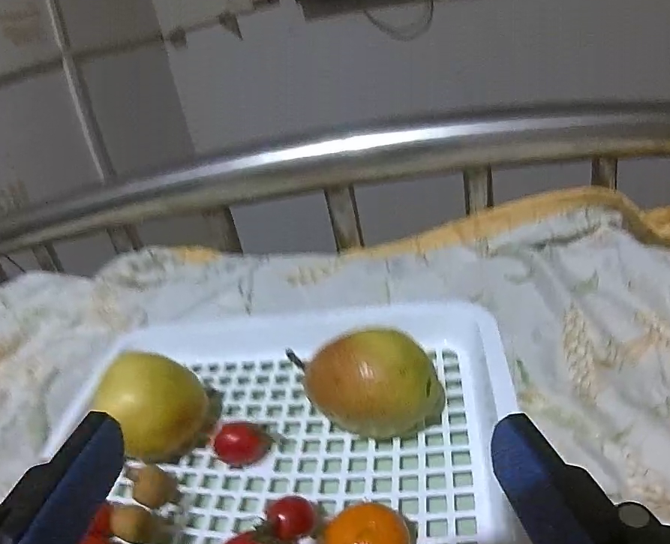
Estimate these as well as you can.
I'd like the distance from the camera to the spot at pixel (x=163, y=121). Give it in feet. 4.5 ft
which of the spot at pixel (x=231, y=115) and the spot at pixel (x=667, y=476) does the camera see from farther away the spot at pixel (x=231, y=115)
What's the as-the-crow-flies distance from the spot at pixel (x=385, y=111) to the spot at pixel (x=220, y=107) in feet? 1.8 ft
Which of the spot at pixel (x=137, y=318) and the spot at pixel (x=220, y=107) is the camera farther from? the spot at pixel (x=220, y=107)
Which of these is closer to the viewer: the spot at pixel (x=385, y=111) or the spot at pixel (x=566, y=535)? the spot at pixel (x=566, y=535)
